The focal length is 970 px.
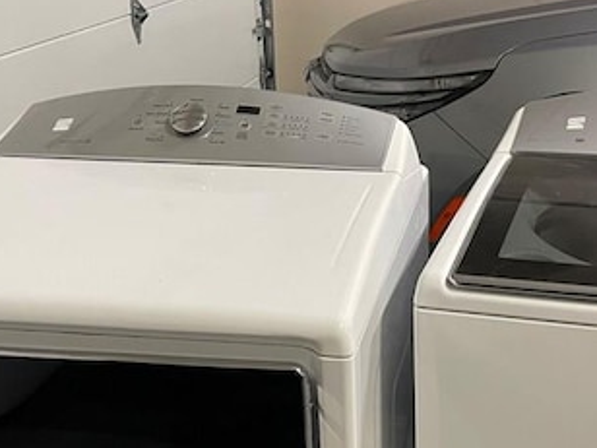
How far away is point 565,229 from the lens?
125 cm

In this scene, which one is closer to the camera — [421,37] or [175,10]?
[421,37]

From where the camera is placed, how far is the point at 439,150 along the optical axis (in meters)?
2.43

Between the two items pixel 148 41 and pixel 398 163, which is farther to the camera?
pixel 148 41

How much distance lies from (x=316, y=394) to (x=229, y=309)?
0.13 m

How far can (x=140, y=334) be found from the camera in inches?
42.2

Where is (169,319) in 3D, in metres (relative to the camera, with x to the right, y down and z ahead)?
(-0.14, 0.10, 1.06)

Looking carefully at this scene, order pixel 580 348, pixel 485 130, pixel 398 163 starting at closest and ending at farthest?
pixel 580 348 → pixel 398 163 → pixel 485 130

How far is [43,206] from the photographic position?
135 cm

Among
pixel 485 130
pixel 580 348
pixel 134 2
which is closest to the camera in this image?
pixel 580 348

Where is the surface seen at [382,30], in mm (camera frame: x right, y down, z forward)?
(239, -538, 2751)

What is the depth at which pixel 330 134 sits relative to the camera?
1.48 meters

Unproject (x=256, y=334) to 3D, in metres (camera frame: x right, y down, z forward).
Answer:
(-0.04, 0.12, 1.03)

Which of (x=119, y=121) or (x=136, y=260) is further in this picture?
(x=119, y=121)

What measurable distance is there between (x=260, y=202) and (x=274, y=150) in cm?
17

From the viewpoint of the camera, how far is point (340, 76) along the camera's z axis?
272 cm

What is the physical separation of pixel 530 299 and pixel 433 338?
120mm

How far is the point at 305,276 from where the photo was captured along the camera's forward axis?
1106mm

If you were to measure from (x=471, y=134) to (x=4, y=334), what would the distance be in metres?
1.50

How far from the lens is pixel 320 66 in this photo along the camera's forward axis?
291 cm

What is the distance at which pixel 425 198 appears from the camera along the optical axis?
1.51 meters

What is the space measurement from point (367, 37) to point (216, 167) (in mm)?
1398

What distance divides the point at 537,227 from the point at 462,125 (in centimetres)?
115
